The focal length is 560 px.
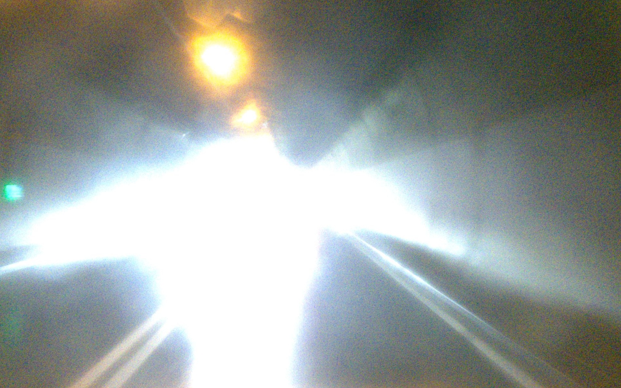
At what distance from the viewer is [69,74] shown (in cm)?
1509

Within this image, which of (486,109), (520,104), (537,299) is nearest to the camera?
(537,299)

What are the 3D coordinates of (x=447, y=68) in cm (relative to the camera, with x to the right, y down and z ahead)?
(296, -258, 1207)

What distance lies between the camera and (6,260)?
12240 millimetres

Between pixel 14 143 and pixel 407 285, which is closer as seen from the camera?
pixel 407 285

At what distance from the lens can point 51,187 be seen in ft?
51.7

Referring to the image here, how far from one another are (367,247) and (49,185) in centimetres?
879

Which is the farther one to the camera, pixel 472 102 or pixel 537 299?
pixel 472 102

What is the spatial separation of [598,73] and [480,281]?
330 cm

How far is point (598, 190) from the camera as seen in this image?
22.2 feet

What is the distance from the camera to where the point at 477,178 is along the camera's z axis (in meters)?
11.6

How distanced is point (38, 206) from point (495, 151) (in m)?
11.3

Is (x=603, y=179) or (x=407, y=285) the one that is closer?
(x=603, y=179)

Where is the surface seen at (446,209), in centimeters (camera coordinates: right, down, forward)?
(323, 36, 1331)

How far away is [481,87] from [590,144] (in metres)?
3.89

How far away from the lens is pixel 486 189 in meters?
10.9

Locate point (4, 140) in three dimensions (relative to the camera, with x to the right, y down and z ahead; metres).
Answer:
(-7.15, -1.19, 13.09)

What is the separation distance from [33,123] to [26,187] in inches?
63.0

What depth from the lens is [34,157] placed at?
14225mm

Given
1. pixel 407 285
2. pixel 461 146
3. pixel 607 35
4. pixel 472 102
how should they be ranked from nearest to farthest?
pixel 607 35 < pixel 407 285 < pixel 472 102 < pixel 461 146

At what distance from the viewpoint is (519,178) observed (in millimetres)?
9171

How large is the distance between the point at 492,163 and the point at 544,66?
2600 millimetres

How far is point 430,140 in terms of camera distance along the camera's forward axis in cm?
1519
